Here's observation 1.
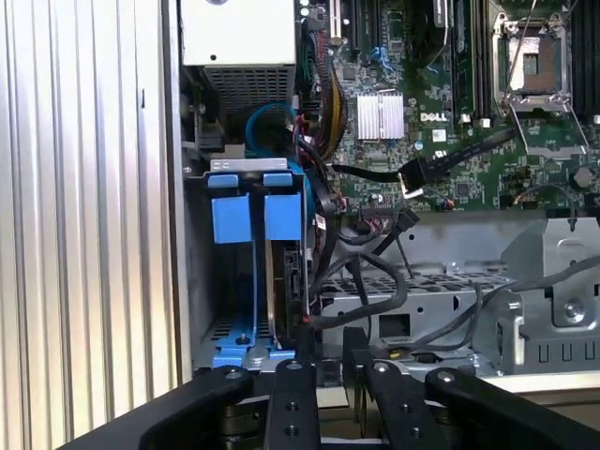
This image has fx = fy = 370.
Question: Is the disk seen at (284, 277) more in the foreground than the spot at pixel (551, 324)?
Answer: Yep

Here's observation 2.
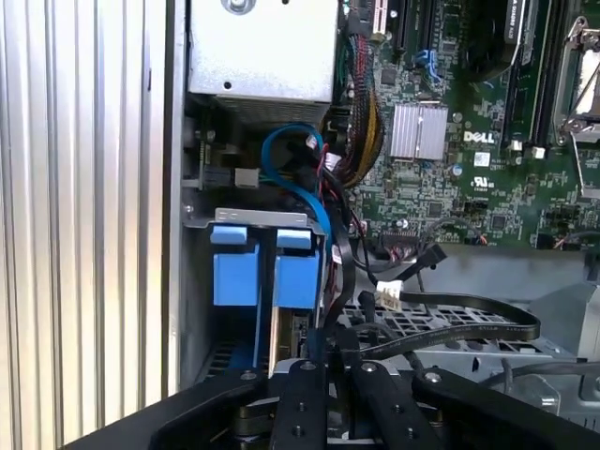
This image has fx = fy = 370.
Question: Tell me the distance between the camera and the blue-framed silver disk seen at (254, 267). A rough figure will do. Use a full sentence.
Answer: The camera is separated from the blue-framed silver disk seen at (254, 267) by 7 in.

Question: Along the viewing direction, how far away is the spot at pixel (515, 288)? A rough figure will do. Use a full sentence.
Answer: Seen from the camera, the spot at pixel (515, 288) lies at a depth of 14 in.

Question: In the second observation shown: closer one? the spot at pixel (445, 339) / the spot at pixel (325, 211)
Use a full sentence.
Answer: Of the spot at pixel (445, 339) and the spot at pixel (325, 211), the lower depth value goes to the spot at pixel (445, 339).

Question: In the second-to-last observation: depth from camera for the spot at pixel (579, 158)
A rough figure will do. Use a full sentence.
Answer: The camera's distance to the spot at pixel (579, 158) comes out to 14 in.

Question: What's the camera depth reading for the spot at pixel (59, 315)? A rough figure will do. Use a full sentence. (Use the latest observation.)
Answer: The camera is separated from the spot at pixel (59, 315) by 13 in.

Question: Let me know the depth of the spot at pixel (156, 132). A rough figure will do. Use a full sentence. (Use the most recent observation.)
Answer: The depth of the spot at pixel (156, 132) is 13 in.

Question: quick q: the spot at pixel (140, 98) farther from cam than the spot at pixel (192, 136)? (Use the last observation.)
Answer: Yep

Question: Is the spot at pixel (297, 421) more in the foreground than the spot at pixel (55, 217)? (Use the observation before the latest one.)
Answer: Yep

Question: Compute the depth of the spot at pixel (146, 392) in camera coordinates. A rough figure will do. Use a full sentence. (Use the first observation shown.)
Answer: Measured from the camera, the spot at pixel (146, 392) is 14 in away.

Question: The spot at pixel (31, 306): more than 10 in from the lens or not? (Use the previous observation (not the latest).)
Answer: Yep

